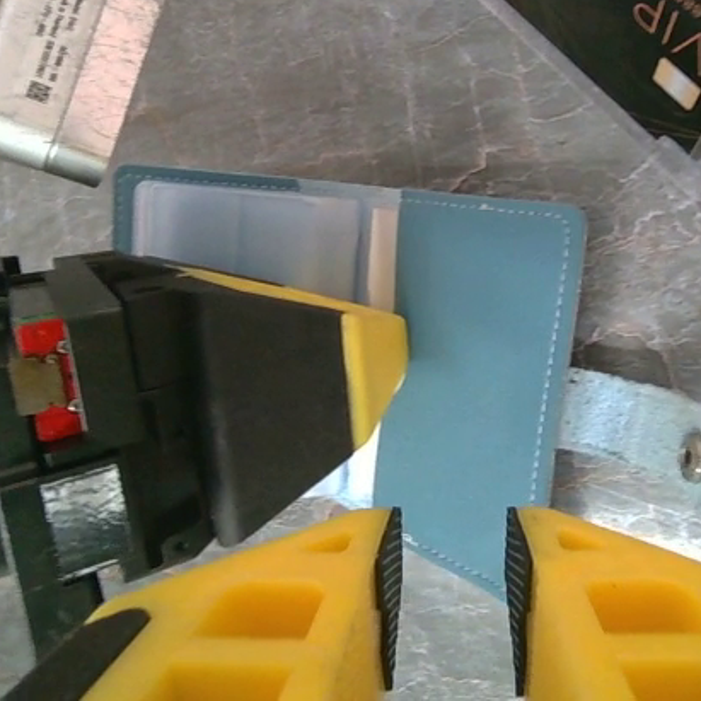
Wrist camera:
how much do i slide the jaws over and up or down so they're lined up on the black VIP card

Right 31mm and up 65mm.

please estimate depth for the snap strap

Roughly 164mm.

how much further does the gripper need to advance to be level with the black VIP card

Roughly 85mm.

